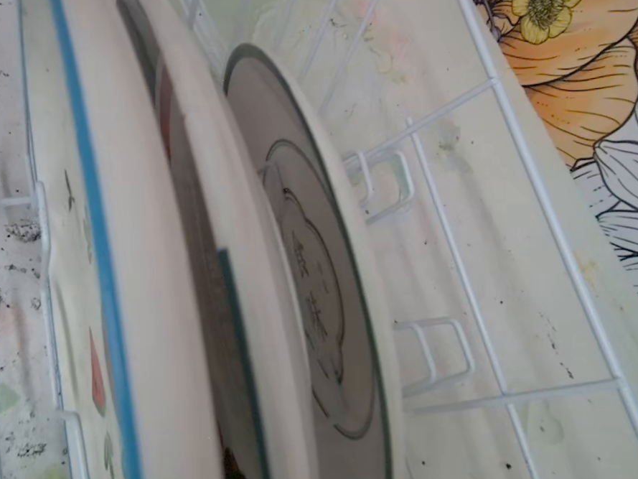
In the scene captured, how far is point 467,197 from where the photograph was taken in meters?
0.421

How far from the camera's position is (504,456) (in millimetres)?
359

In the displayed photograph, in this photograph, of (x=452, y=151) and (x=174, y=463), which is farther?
(x=452, y=151)

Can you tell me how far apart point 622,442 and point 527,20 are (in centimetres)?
34.3

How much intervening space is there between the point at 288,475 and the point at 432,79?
0.418 metres

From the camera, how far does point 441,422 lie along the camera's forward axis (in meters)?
0.339

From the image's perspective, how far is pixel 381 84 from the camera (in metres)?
0.410

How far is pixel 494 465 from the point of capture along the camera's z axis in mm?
352

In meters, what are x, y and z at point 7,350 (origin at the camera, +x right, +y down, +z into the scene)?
(-0.150, 0.051, 0.206)

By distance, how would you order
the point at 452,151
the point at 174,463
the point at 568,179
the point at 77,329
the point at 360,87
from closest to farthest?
the point at 174,463 < the point at 77,329 < the point at 360,87 < the point at 452,151 < the point at 568,179

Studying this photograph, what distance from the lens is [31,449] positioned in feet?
0.662

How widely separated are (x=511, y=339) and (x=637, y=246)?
0.609 feet

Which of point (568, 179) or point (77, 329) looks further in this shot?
point (568, 179)

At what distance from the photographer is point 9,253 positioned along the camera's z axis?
218 mm

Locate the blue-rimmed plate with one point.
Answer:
(74, 253)

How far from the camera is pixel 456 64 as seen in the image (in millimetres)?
470

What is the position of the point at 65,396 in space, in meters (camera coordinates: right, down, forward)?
(-0.123, 0.073, 0.214)

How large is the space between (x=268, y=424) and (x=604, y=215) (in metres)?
0.515
